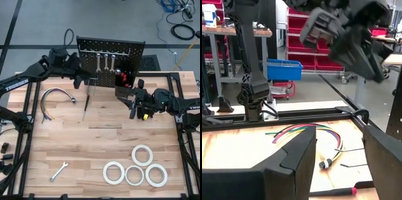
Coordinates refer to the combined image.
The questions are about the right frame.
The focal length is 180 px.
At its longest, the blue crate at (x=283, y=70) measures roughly 1.6 feet.
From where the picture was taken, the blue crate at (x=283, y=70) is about 8.3 feet away.
